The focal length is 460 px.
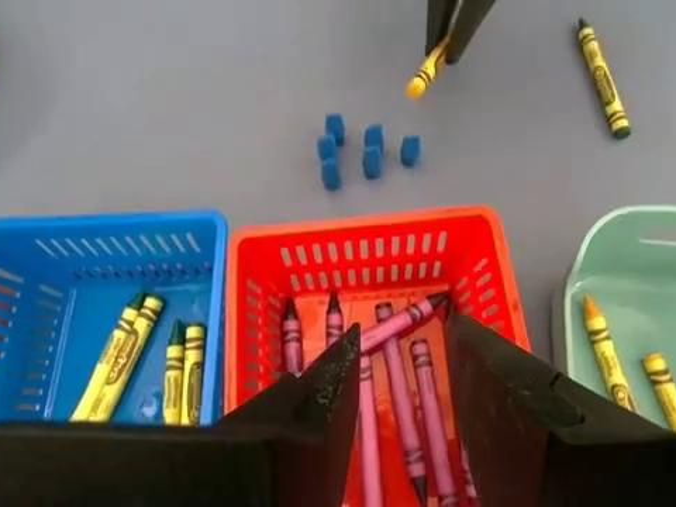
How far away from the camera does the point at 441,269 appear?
8.64 inches

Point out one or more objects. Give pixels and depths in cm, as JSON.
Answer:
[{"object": "green tray", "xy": [664, 268], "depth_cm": 21.1}, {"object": "blue tray", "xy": [64, 247], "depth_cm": 21.2}]

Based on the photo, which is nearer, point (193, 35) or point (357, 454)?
point (357, 454)

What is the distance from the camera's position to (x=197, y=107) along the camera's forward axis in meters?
0.29

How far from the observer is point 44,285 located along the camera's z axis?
9.03 inches

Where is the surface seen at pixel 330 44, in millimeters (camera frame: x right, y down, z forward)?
(-5, -138, 301)

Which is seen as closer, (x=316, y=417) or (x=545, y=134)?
(x=316, y=417)

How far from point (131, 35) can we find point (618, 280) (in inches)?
13.33

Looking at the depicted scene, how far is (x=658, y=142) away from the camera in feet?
0.85

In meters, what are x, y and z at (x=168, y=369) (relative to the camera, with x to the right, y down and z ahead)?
(-0.081, 0.055, 0.218)

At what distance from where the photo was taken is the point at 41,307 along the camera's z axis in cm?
22.6

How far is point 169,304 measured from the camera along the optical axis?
0.24m

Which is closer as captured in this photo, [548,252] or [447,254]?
[447,254]

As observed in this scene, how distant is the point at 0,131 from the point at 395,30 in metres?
0.26

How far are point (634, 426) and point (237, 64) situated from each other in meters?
0.30

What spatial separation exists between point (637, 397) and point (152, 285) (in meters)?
0.24

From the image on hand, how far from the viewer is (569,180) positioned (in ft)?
0.83

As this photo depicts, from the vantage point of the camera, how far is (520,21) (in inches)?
11.73
